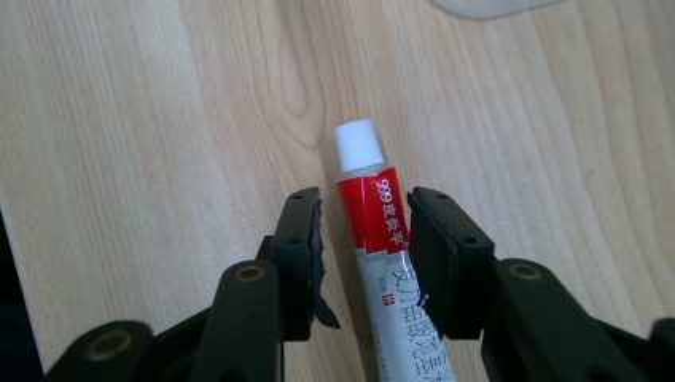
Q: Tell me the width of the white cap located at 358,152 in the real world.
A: 14 mm
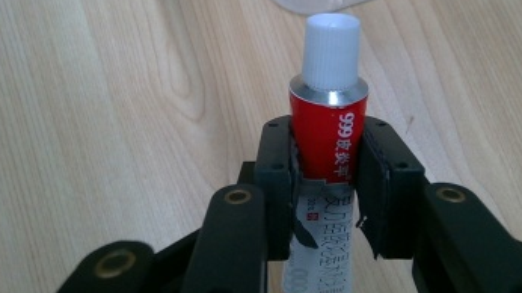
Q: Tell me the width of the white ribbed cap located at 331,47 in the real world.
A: 14 mm
